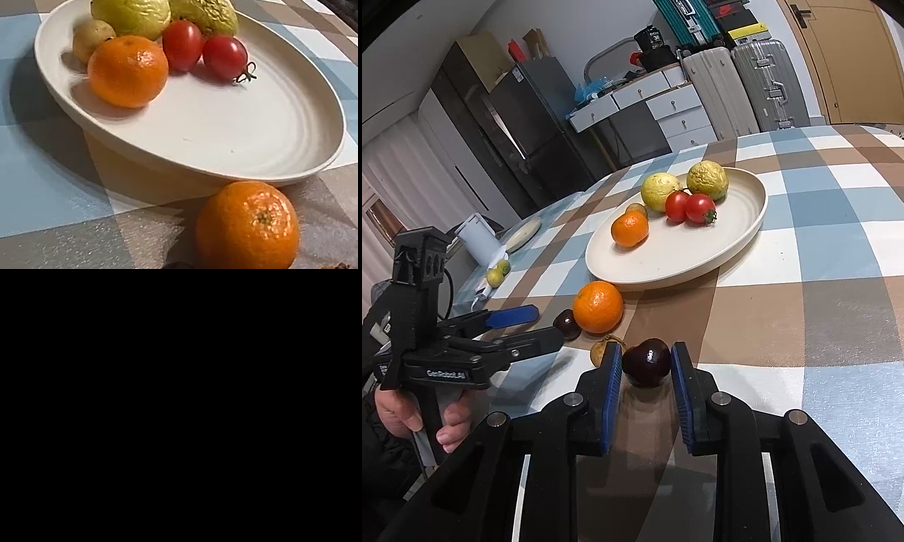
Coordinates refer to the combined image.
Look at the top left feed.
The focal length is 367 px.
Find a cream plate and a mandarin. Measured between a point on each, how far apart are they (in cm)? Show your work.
Cream plate: at (270, 150), depth ≈ 20.4 cm
Mandarin: at (129, 71), depth ≈ 17.5 cm
Offset in the image plane ≈ 8.9 cm
Depth offset = 20.4 - 17.5 = 2.9 cm
Straight-line distance = sqrt(offset in the image plane^2 + depth offset^2) = sqrt(8.9^2 + 2.9^2) = 9.4 cm
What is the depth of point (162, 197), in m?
0.170
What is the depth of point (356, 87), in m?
0.307
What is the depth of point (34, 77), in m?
0.207
